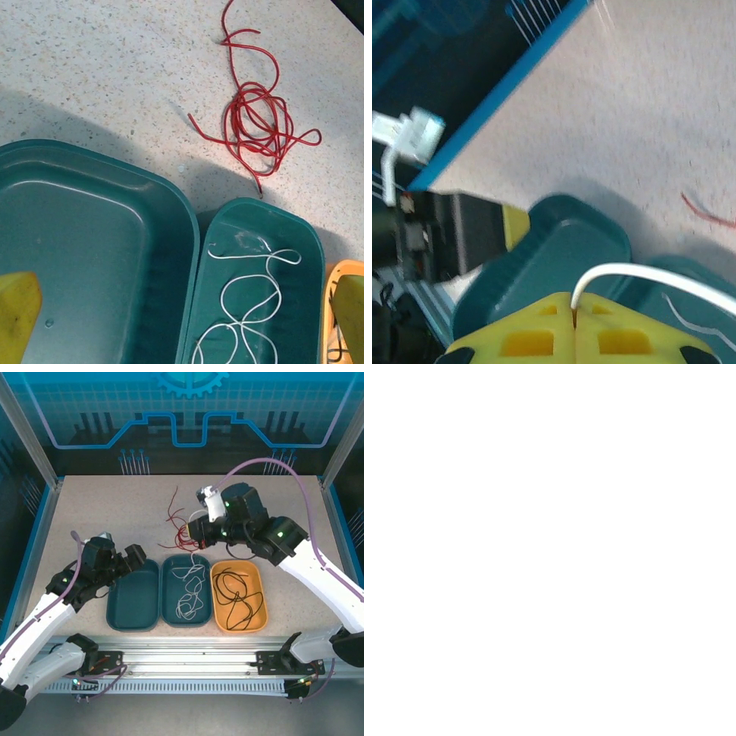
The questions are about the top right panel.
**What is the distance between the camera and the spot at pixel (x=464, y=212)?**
About 0.227 m from the camera.

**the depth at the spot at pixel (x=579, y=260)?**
Looks like 0.458 m.

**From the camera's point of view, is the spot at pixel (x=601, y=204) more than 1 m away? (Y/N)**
N.

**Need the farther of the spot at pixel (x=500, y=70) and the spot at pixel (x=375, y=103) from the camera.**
The spot at pixel (x=500, y=70) is more distant.

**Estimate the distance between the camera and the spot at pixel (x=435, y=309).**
Its depth is about 0.534 m.

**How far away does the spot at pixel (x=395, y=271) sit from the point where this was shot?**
About 0.605 m.

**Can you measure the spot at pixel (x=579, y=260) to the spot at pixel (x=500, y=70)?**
About 0.487 m apart.

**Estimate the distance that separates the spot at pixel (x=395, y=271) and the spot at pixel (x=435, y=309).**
I get 0.127 m.

